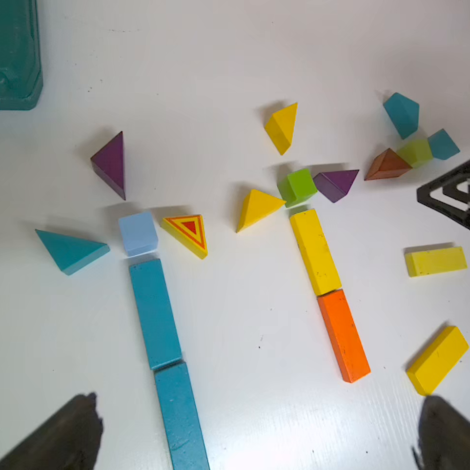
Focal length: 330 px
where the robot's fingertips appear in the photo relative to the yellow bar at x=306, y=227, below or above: Below.
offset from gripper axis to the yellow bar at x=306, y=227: Right 6 centimeters / down 8 centimeters.
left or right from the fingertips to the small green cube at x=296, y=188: Right.
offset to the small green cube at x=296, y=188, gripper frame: Right 4 centimeters / down 4 centimeters / forward 28 centimeters.
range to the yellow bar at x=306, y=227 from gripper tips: 29 centimeters.
